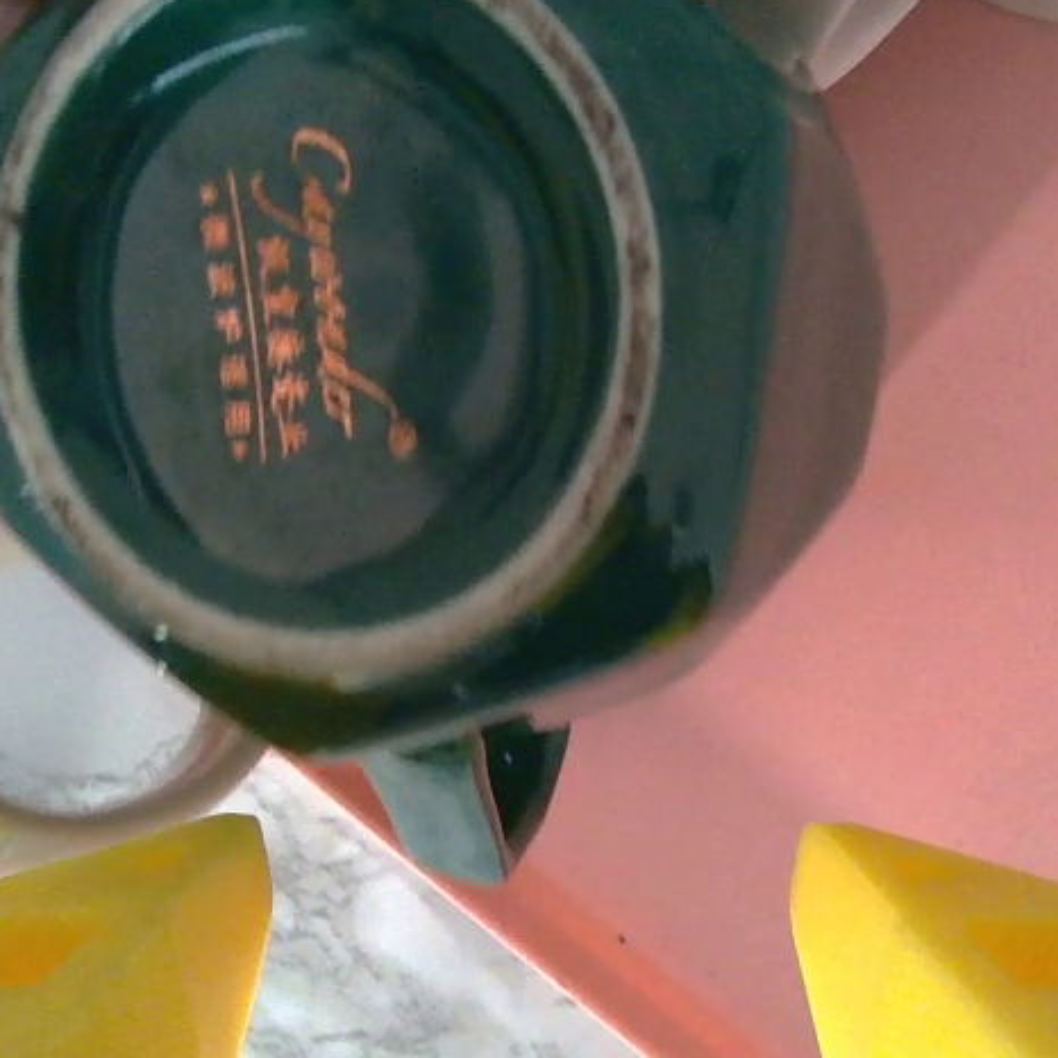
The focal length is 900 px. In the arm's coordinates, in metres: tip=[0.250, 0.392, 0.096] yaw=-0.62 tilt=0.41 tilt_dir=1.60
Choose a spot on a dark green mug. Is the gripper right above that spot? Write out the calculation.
Dark green mug: pixel (427, 332)
Going straight down, the gripper lands at: (640, 667)
Offset right in the image ≈ 0.003 m
Offset up in the image ≈ 0.051 m
Image right, in the arm's axes = (cos(yaw), sin(yaw)) = (cos(-0.62), sin(-0.62)) = (0.814, -0.581)
Image up, in the arm's axes = (-sin(yaw), cos(yaw)) = (0.581, 0.814)
Move = offset right × image right + offset up × image up = 0.003 × (0.814, -0.581) + 0.051 × (0.581, 0.814) = (0.032, 0.040) m
Goal = tip + move = (0.250, 0.392) + (0.032, 0.040) = (0.282, 0.432) m
Distance to move = √(0.032² + 0.040²) = 0.051 m
Lined up (within 0.02 m)? 0.051 ≥ 0.02, so no
